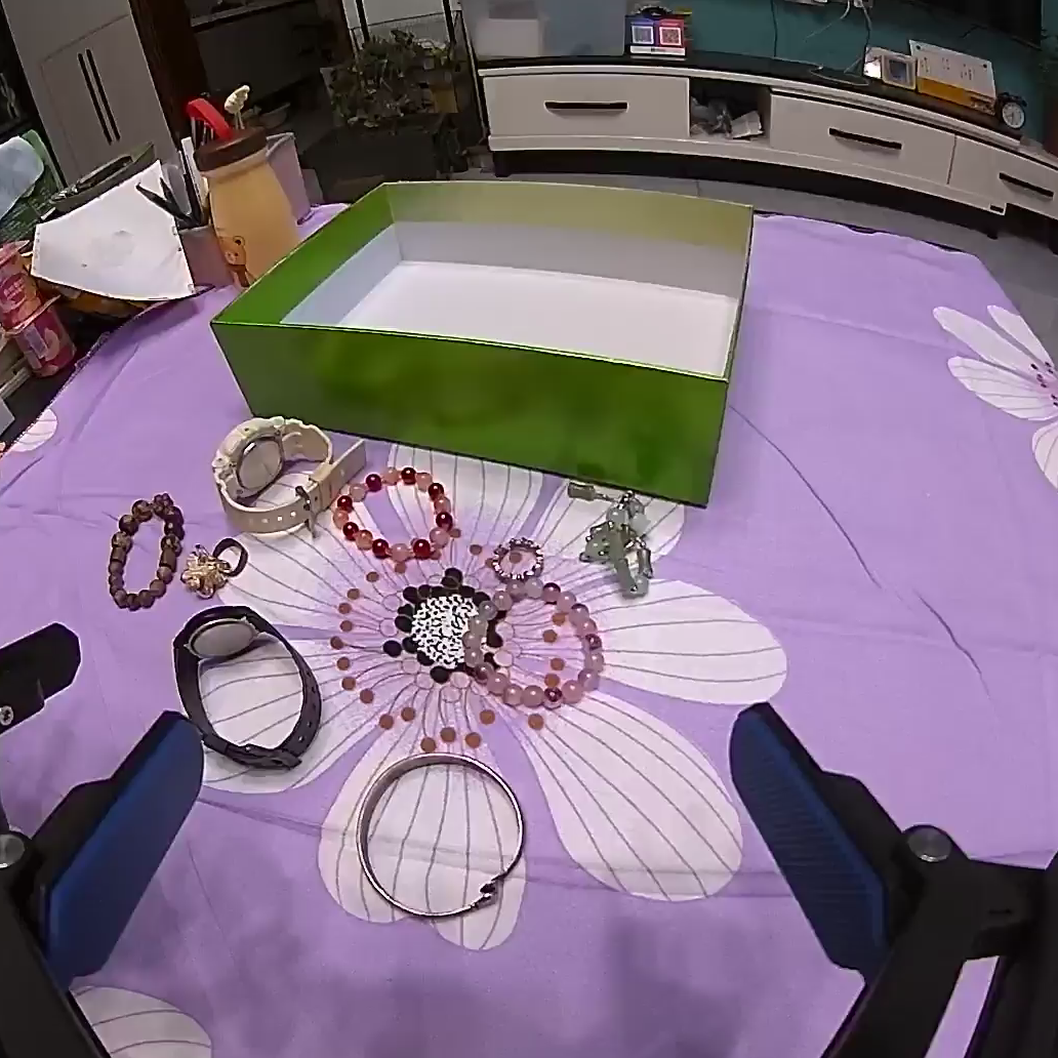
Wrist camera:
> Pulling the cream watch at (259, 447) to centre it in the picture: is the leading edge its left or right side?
right
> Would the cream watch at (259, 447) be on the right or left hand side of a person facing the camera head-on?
right
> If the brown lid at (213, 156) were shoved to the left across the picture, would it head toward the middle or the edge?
the edge
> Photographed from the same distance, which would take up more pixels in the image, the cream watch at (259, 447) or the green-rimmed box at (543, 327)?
the green-rimmed box
